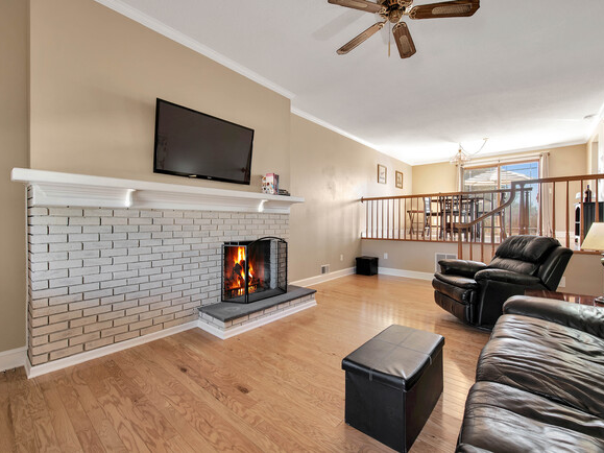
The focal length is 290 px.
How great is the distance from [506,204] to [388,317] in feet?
9.58

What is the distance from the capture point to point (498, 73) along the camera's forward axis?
3577 millimetres

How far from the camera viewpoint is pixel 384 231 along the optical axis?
6.87 metres

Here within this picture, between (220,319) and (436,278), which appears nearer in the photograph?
(220,319)

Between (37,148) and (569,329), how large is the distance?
3.69 m

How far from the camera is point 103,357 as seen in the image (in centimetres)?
226

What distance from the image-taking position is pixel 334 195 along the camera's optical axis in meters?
5.47

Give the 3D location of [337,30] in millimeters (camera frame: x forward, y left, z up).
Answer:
(2735, -335, 1859)

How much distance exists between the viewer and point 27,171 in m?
1.78

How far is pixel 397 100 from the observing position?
14.2ft

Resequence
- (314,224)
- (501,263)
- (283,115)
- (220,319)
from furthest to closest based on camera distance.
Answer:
1. (314,224)
2. (283,115)
3. (501,263)
4. (220,319)

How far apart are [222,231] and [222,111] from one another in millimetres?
1341

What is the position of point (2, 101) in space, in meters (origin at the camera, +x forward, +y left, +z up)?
(2.05, 2.19, 0.91)

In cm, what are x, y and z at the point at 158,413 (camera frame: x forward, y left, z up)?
(163, 83, -107)

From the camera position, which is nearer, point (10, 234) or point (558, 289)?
point (10, 234)

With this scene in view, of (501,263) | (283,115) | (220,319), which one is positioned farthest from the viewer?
(283,115)

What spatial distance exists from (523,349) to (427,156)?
728cm

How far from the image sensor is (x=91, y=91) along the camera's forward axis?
7.35 ft

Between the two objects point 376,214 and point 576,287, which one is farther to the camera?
point 376,214

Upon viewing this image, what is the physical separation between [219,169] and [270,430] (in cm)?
244

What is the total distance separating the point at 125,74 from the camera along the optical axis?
243cm

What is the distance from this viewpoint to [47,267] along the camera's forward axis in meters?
2.02

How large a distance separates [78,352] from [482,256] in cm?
533
